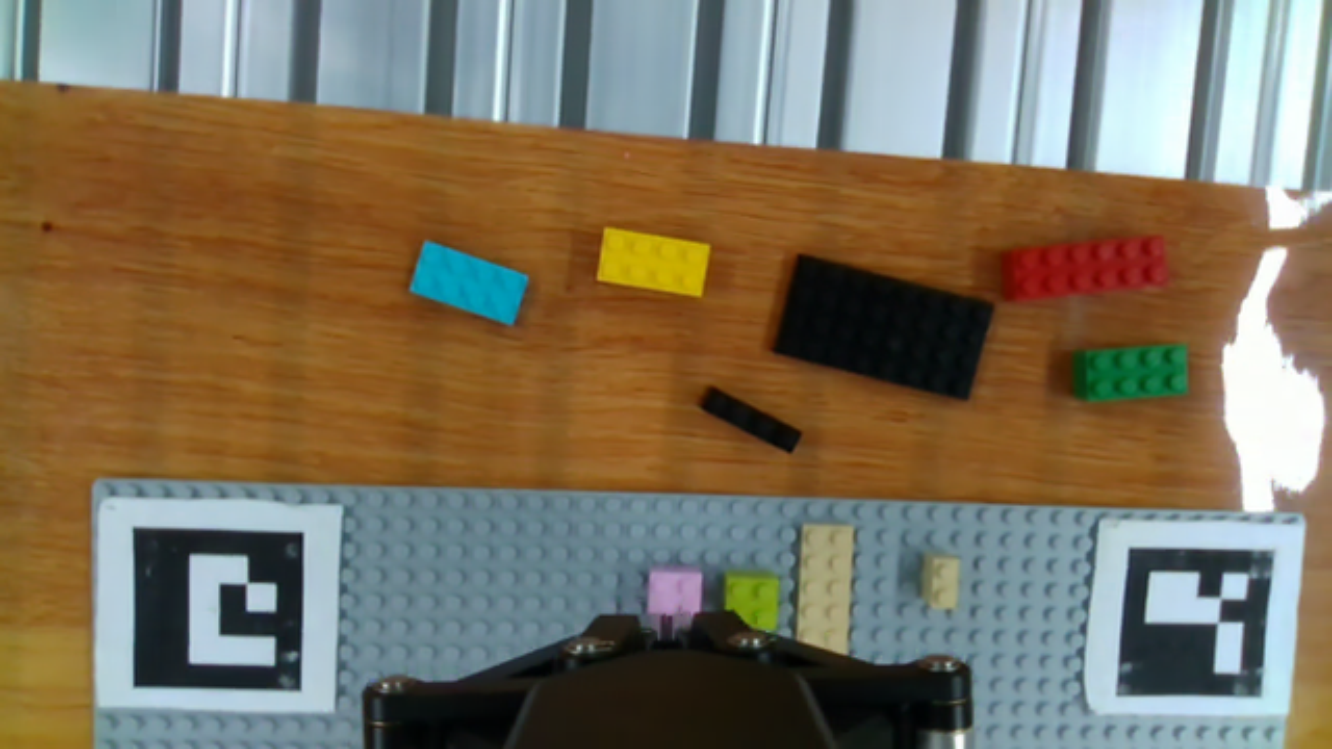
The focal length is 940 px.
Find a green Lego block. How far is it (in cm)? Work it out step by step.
Location: (1116, 373)
Edge pixels: (1073, 377), (1188, 369)
Apparent size = √((1188 - 1073)² + (377 - 369)²) = 115 px
Physical size ≈ 3.5 cm
Distance from the camera = focal length · physical size / apparent size = 940 · 3.5 / 115 = 28.6 cm
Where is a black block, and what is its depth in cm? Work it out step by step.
Location: (877, 325)
Edge pixels: (787, 303), (979, 352)
Apparent size = √((979 - 787)² + (352 - 303)²) = 198 px
Physical size ≈ 6.2 cm
Distance from the camera = focal length · physical size / apparent size = 940 · 6.2 / 198 = 29.4 cm
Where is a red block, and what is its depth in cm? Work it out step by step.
Location: (1116, 263)
Edge pixels: (1004, 277), (1163, 260)
Apparent size = √((1163 - 1004)² + (277 - 260)²) = 160 px
Physical size ≈ 5.0 cm
Distance from the camera = focal length · physical size / apparent size = 940 · 5.0 / 160 = 29.4 cm
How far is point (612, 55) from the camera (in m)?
0.287
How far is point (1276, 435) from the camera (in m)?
0.308
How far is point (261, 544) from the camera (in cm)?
28.7
